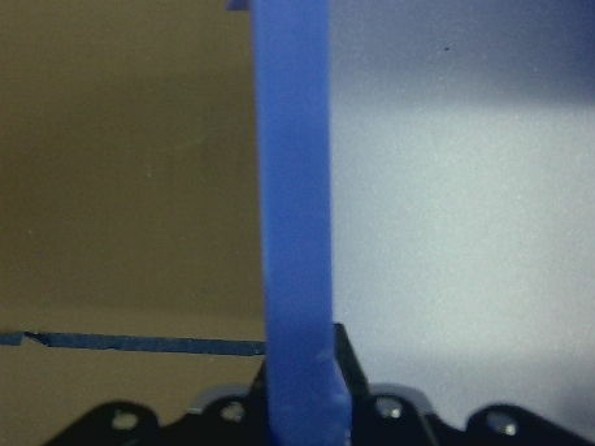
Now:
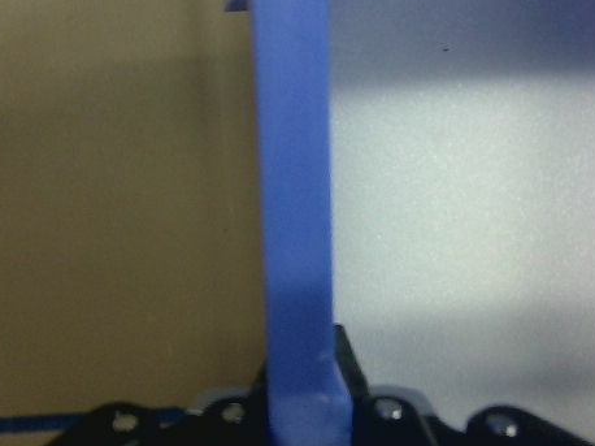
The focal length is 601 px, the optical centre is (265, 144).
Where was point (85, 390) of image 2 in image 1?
out of view
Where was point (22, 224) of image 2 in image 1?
out of view
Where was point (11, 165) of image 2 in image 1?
out of view
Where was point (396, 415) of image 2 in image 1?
on the gripper
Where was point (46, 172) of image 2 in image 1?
out of view
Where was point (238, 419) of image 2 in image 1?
on the gripper
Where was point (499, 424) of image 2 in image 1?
on the gripper
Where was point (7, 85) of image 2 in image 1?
out of view
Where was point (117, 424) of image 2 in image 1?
on the gripper
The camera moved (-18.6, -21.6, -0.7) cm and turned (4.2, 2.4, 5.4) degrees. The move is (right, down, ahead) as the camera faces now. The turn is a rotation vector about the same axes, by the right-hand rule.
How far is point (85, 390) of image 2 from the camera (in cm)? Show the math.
In image 1: out of view, so can't triangulate
Depth by eye ~ 32.2 cm
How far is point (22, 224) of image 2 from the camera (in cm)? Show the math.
In image 1: out of view, so can't triangulate
Depth by eye ~ 30.8 cm
